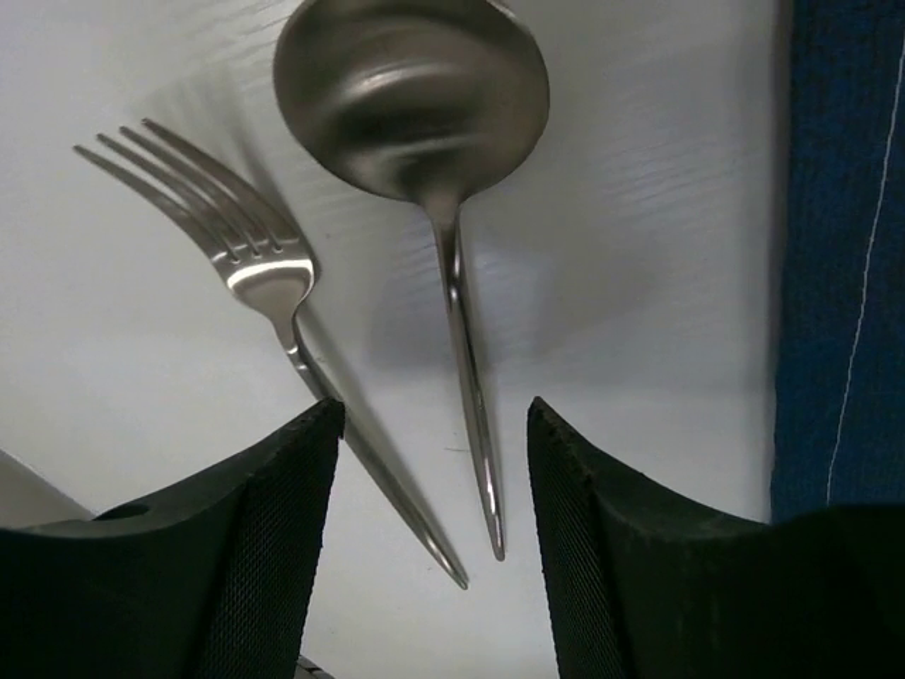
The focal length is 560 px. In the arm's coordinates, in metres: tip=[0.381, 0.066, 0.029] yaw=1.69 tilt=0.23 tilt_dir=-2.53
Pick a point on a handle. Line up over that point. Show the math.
Handle: at (447, 232)
Spot straight below the gripper: (437, 369)
Offset right in the picture ≈ 0.003 m
Offset up in the picture ≈ 0.046 m
Picture right, in the arm's axes = (cos(yaw), sin(yaw)) = (cos(1.69), sin(1.69)) = (-0.119, 0.993)
Picture up, in the arm's axes = (-sin(yaw), cos(yaw)) = (-0.993, -0.119)
Move = offset right · picture right + offset up · picture up = 0.003 · (-0.119, 0.993) + 0.046 · (-0.993, -0.119) = (-0.046, -0.002) m
Target = tip + move = (0.381, 0.066) + (-0.046, -0.002) = (0.335, 0.064) m
Distance to move = √((-0.046)² + (-0.002)²) = 0.046 m
Lined up already (within 0.02 m)? 0.046 ≥ 0.02, so no
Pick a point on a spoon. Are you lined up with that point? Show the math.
Spoon: at (416, 98)
Spot straight below the gripper: (437, 369)
Offset right in the picture ≈ -0.001 m
Offset up in the picture ≈ 0.078 m
Picture right, in the arm's axes = (cos(yaw), sin(yaw)) = (cos(1.69), sin(1.69)) = (-0.119, 0.993)
Picture up, in the arm's axes = (-sin(yaw), cos(yaw)) = (-0.993, -0.119)
Move = offset right · picture right + offset up · picture up = -0.001 · (-0.119, 0.993) + 0.078 · (-0.993, -0.119) = (-0.077, -0.010) m
Target = tip + move = (0.381, 0.066) + (-0.077, -0.010) = (0.304, 0.056) m
Distance to move = √((-0.077)² + (-0.010)²) = 0.078 m
Lined up (within 0.02 m)? 0.078 ≥ 0.02, so no
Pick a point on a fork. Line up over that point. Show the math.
Fork: at (256, 248)
Spot straight below the gripper: (437, 369)
Offset right in the picture ≈ -0.044 m
Offset up in the picture ≈ 0.039 m
Picture right, in the arm's axes = (cos(yaw), sin(yaw)) = (cos(1.69), sin(1.69)) = (-0.119, 0.993)
Picture up, in the arm's axes = (-sin(yaw), cos(yaw)) = (-0.993, -0.119)
Move = offset right · picture right + offset up · picture up = -0.044 · (-0.119, 0.993) + 0.039 · (-0.993, -0.119) = (-0.033, -0.048) m
Target = tip + move = (0.381, 0.066) + (-0.033, -0.048) = (0.348, 0.018) m
Distance to move = √((-0.033)² + (-0.048)²) = 0.058 m
Lined up already (within 0.02 m)? 0.058 ≥ 0.02, so no
